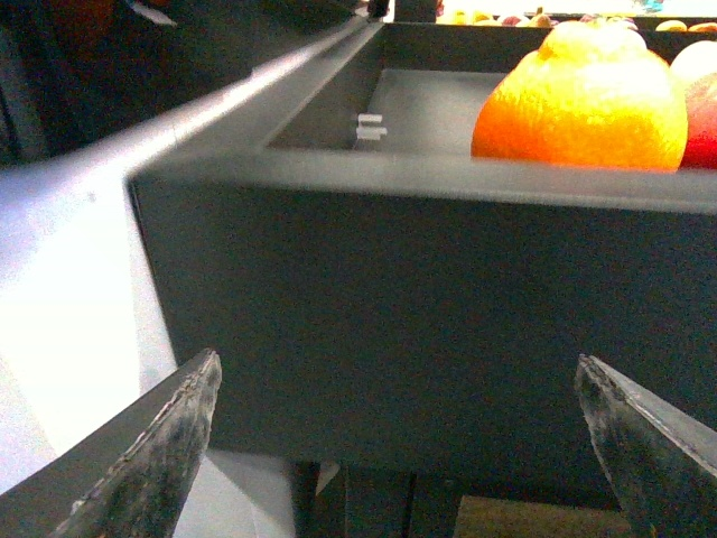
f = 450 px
### Give the lateral move that would center the gripper on the orange-yellow fruit near (x=590, y=100).
Should be 3 inches right.

### Going 9 inches along the direction the fingers point: short of the orange-yellow fruit near (x=590, y=100) still? Write 1 for yes and 0 for no.
0

